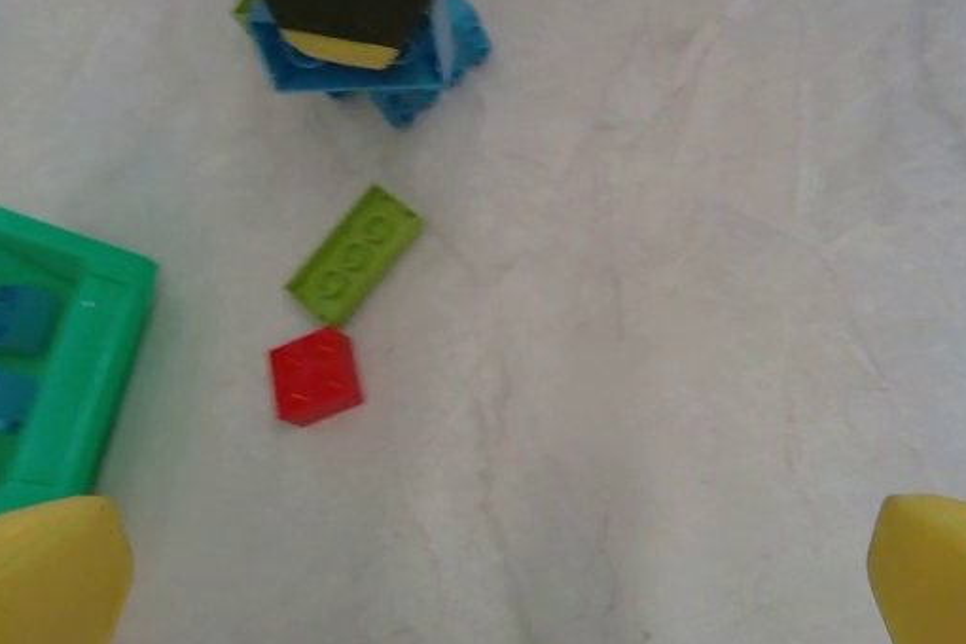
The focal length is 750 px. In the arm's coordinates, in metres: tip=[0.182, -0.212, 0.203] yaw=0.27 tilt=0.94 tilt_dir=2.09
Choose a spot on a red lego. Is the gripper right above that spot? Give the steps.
Red lego: pixel (317, 381)
Going straight down, the gripper lands at: (674, 584)
Gap right in the picture ≈ -0.133 m
Gap up in the picture ≈ 0.078 m
Picture right, in the arm's axes = (cos(yaw), sin(yaw)) = (cos(0.27), sin(0.27)) = (0.964, 0.267)
Picture up, in the arm's axes = (-sin(yaw), cos(yaw)) = (-0.267, 0.964)
Move = gap right × picture right + gap up × picture up = -0.133 × (0.964, 0.267) + 0.078 × (-0.267, 0.964) = (-0.149, 0.040) m
New position = tip + move = (0.182, -0.212) + (-0.149, 0.040) = (0.033, -0.172) m
Length of the move = √((-0.149)² + 0.040²) = 0.154 m
Lined up (within 0.02 m)? 0.154 ≥ 0.02, so no
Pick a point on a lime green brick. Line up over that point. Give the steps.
Lime green brick: pixel (379, 226)
Going straight down, the gripper lands at: (674, 584)
Gap right in the picture ≈ -0.113 m
Gap up in the picture ≈ 0.152 m
Picture right, in the arm's axes = (cos(yaw), sin(yaw)) = (cos(0.27), sin(0.27)) = (0.964, 0.267)
Picture up, in the arm's axes = (-sin(yaw), cos(yaw)) = (-0.267, 0.964)
Move = gap right × picture right + gap up × picture up = -0.113 × (0.964, 0.267) + 0.152 × (-0.267, 0.964) = (-0.150, 0.116) m
New position = tip + move = (0.182, -0.212) + (-0.150, 0.116) = (0.032, -0.096) m
Length of the move = √((-0.150)² + 0.116²) = 0.190 m
Lined up already (within 0.02 m)? 0.190 ≥ 0.02, so no
